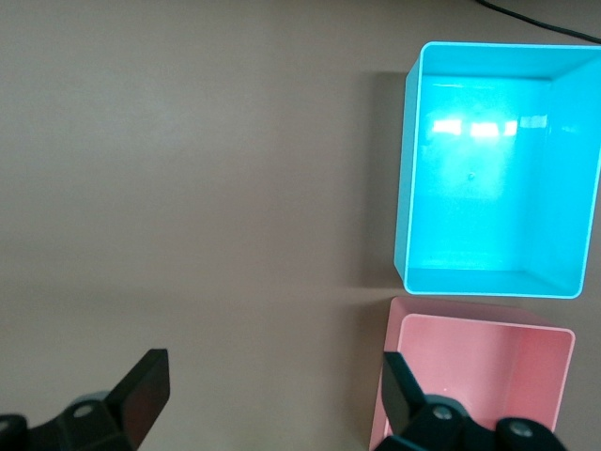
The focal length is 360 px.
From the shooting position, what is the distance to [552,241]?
0.520 meters

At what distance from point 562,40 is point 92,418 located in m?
0.695

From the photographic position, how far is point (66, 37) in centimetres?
53.4

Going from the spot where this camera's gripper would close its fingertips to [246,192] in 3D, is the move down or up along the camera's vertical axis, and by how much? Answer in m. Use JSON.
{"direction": "up", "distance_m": 0.114}

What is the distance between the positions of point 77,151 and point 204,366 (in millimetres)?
399

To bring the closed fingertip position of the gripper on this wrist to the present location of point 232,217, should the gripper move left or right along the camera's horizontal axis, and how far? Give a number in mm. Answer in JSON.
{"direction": "left", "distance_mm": 99}

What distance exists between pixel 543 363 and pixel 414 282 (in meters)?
0.240

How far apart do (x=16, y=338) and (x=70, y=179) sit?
0.287 meters

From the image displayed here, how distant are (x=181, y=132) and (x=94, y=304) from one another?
31.6 centimetres

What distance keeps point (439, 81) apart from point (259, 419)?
0.619 metres

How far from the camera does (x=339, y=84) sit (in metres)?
0.539

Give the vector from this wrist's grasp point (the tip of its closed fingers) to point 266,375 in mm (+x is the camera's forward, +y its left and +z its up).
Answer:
(444, 51, -189)

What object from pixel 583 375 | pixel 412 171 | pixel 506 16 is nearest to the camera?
pixel 412 171

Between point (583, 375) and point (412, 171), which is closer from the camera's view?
point (412, 171)

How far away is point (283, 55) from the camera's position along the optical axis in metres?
0.534

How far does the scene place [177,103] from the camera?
546mm

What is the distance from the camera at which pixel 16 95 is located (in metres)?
0.547

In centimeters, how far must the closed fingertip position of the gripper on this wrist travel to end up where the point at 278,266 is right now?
42.0

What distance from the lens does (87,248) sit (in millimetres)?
579

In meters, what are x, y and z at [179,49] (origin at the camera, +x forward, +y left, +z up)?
(0.534, 0.182, 0.263)

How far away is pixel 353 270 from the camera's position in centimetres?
58.2

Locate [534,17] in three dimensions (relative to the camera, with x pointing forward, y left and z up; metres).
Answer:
(0.525, -0.338, 0.305)

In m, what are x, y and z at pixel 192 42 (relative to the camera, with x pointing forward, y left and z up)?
(0.533, 0.164, 0.272)

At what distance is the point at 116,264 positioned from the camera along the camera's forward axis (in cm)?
58.2

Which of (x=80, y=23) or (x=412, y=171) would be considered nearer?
(x=412, y=171)

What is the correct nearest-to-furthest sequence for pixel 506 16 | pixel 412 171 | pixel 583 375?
pixel 412 171 < pixel 506 16 < pixel 583 375

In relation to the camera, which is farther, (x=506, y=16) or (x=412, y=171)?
(x=506, y=16)
